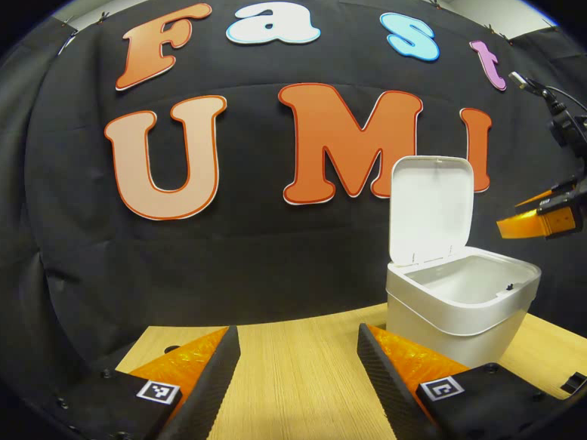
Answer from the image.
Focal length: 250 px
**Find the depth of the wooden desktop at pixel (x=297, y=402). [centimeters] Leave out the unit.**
33.7

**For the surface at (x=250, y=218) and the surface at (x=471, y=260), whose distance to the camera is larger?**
surface at (x=250, y=218)

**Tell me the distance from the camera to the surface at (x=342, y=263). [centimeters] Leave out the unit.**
61.2

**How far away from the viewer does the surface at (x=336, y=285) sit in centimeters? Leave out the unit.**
62.8

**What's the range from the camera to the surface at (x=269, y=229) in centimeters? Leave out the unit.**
54.9

